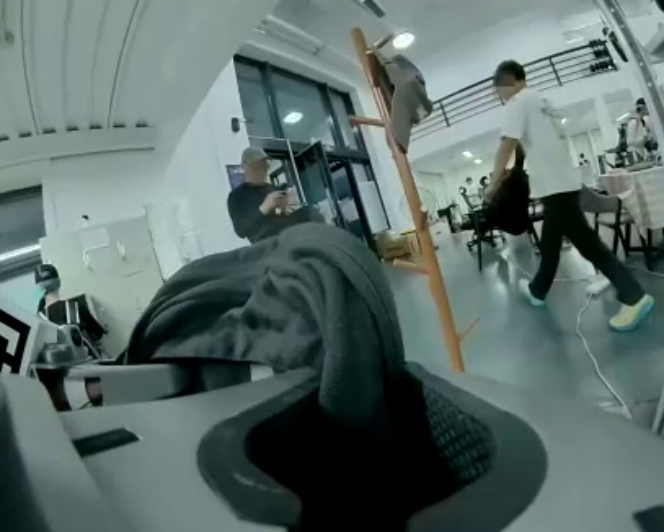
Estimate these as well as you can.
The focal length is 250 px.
> Work out how far the point at (359, 221) is from the camera's viewpoint. Round it.
5.2 metres
> i need the depth for the point at (325, 134)
Round it.
4.8 metres
> how far the slanted pole at pixel (415, 206) from the point at (480, 123)
Round it.
6.1 metres
> Taking the slanted pole at pixel (415, 206) as the closer one, how much farther is the point at (562, 266)? Round it.
1.2 metres
